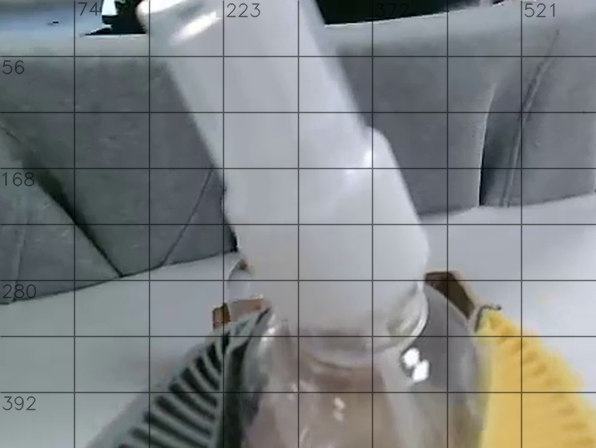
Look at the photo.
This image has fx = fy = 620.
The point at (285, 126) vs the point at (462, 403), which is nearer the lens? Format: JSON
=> {"value": "point at (285, 126)"}
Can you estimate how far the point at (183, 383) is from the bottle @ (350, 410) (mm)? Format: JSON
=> {"value_mm": 38}
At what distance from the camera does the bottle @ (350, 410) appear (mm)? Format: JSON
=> {"value_mm": 134}
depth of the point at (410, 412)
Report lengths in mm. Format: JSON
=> {"value_mm": 132}
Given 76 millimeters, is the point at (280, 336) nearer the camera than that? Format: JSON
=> {"value": false}
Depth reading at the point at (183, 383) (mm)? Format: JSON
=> {"value_mm": 141}
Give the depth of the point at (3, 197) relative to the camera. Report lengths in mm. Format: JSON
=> {"value_mm": 462}
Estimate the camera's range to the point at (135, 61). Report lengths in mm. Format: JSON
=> {"value_mm": 438}
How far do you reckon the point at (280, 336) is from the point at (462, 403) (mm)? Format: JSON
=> {"value_mm": 43}
